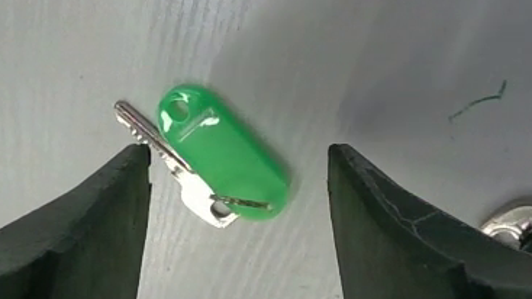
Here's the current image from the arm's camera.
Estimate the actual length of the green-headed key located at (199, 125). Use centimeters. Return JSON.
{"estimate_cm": 4.9}

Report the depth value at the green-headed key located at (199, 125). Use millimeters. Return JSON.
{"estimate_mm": 167}

